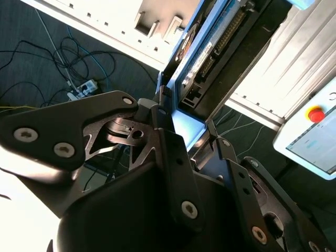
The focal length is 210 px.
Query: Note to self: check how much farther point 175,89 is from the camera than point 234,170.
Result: 0.048 m
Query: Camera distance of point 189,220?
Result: 0.065 m
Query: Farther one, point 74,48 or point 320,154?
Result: point 74,48
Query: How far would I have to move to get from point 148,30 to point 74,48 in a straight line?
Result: 1.052 m
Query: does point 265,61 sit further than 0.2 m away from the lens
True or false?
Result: true
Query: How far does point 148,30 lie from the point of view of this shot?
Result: 0.432 m
